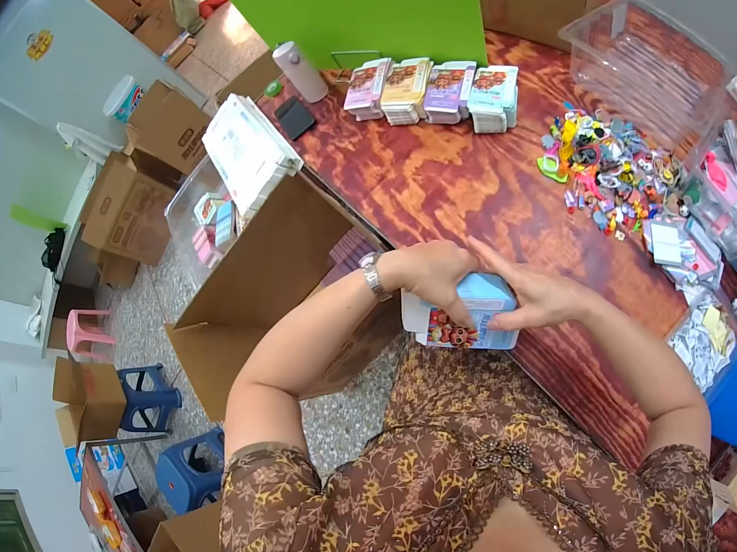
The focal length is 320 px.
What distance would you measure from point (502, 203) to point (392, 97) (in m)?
0.325

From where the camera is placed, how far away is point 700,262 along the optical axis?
1.159 feet

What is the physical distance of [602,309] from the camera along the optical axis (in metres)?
0.280

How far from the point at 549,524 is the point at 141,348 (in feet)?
7.580

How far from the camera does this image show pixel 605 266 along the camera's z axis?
1.466 feet

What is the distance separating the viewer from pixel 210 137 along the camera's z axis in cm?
86.1

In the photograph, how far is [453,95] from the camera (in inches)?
21.90

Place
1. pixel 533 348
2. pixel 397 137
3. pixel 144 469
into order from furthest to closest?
pixel 144 469 → pixel 397 137 → pixel 533 348

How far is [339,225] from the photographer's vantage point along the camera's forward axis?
105.9 cm

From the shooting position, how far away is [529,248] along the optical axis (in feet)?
1.642

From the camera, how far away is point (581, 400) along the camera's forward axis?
0.421 metres

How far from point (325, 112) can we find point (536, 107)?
49.9cm

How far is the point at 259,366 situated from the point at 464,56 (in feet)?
2.291

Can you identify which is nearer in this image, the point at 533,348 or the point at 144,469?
the point at 533,348

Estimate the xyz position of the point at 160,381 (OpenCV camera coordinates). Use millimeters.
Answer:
(-1289, 605, 1592)

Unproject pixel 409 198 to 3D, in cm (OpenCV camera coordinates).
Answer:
(7.6, -14.8, 60.3)

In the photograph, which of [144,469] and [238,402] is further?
[144,469]

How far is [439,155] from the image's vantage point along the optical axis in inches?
23.54

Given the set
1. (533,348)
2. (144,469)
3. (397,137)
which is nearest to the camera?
(533,348)

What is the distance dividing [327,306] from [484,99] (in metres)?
0.494

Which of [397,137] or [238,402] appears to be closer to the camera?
[238,402]

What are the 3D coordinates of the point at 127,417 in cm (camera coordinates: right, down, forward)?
(-127.5, 68.9, 119.6)

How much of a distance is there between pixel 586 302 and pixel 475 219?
0.292 m
